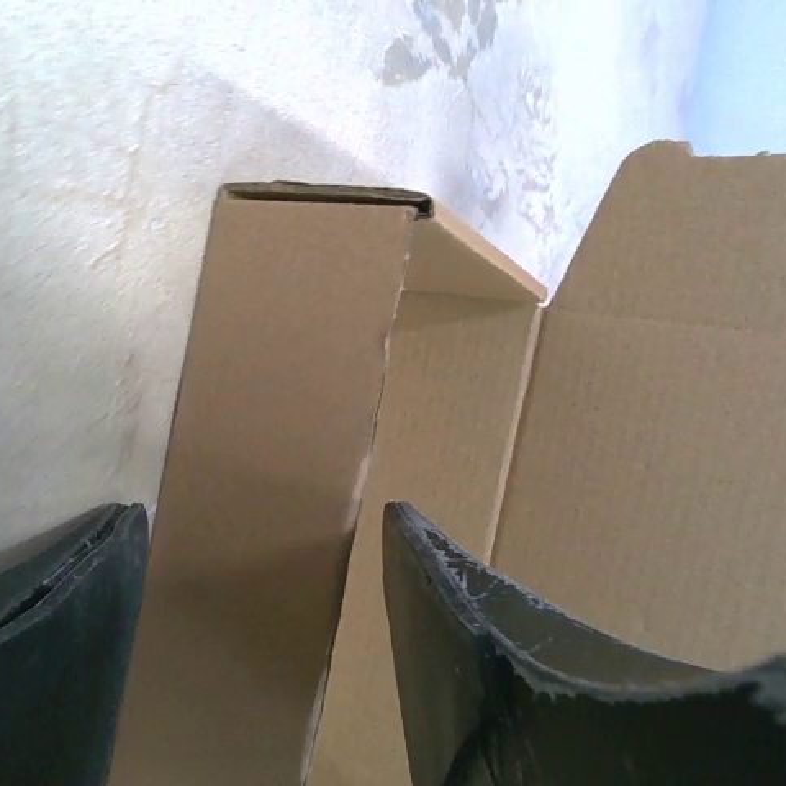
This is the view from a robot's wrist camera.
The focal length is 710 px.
To line up with the plain brown cardboard paper box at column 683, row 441, the gripper must shift right.
Ignoring sideways offset, the plain brown cardboard paper box is ahead of the fingertips along the approach axis by 2.8 cm.
